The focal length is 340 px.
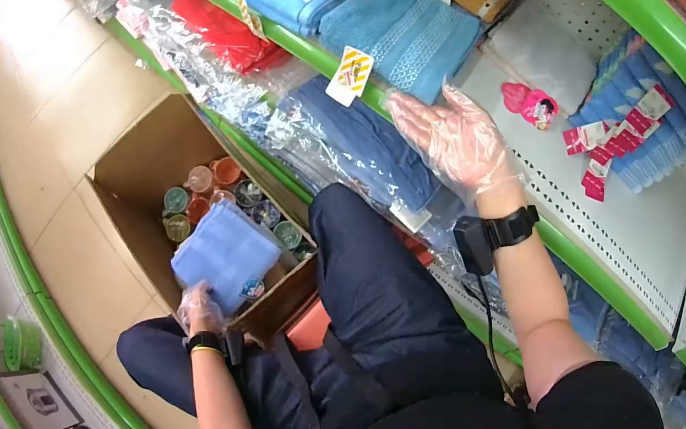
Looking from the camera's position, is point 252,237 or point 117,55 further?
point 117,55

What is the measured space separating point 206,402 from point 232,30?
0.77 m

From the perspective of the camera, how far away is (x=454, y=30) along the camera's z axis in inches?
15.70

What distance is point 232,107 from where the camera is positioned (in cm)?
72.9

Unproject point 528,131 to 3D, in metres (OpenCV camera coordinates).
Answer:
(0.281, -0.117, 0.447)

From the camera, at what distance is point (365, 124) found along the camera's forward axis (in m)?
0.66

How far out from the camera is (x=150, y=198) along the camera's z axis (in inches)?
38.56

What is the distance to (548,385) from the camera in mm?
231

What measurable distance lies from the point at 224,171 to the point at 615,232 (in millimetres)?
1030

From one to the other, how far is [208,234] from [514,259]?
56.3cm

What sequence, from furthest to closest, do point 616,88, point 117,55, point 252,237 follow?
1. point 117,55
2. point 252,237
3. point 616,88

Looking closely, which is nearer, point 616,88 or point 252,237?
point 616,88

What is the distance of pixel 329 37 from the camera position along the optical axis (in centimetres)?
38.6

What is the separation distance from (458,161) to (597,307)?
619mm

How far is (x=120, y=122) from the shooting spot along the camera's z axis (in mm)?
1232

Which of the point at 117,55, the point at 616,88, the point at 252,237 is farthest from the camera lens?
the point at 117,55

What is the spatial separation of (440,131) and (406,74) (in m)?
0.08

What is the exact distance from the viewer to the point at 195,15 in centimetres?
70.3

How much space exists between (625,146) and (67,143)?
181.0cm

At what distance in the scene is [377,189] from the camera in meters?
0.65

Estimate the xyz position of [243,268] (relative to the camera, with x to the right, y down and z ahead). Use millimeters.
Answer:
(-193, 110, 644)

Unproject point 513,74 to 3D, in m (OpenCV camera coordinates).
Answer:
(0.270, -0.211, 0.453)
